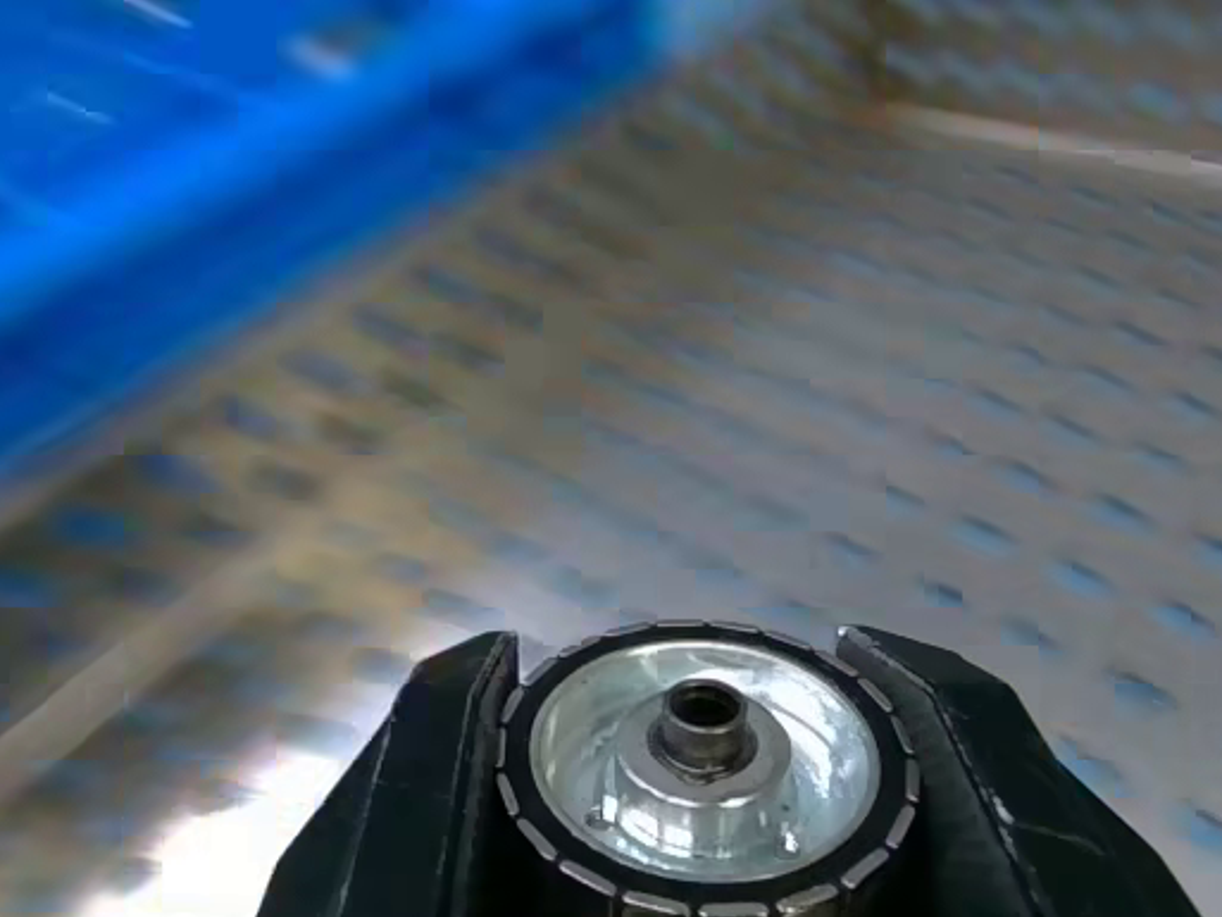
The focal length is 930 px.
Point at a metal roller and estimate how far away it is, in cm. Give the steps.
Pixel: (711, 784)
Edge pixels: (515, 837), (899, 851)
Apparent size = √((899 − 515)² + (851 − 837)²) = 384 px
True size ≈ 2.9 cm
Distance = focal length × true size ÷ apparent size = 930 × 2.9 ÷ 384 = 7.0 cm
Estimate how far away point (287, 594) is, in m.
0.156
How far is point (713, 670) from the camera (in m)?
0.087
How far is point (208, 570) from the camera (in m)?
0.159
